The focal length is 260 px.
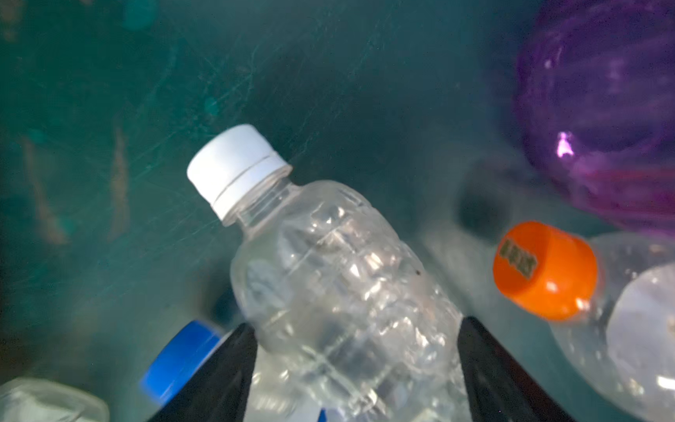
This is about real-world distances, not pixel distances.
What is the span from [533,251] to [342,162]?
0.285ft

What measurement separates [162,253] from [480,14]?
0.20m

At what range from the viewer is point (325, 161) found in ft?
0.43

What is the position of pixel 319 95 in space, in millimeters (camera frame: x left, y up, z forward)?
(8, 53, 125)

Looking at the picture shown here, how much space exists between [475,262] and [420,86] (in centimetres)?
8.7

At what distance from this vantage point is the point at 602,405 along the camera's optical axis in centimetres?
14.4

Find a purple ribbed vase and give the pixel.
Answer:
[622, 90]

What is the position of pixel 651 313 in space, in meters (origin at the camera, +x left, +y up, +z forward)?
(-0.103, -0.031, 0.084)

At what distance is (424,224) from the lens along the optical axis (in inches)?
5.25

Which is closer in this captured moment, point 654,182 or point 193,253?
point 654,182

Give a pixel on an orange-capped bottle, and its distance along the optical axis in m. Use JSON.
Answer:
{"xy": [545, 269], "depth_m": 0.090}

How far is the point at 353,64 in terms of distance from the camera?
0.12 metres

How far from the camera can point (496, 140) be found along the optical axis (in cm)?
12.0

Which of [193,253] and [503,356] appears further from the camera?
[193,253]

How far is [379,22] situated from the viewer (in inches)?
4.53

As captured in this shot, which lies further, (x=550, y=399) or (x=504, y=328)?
(x=504, y=328)

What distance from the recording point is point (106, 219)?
153mm

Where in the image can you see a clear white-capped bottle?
(338, 286)

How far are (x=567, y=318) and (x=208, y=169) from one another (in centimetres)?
13.8

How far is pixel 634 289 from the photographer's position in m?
0.09
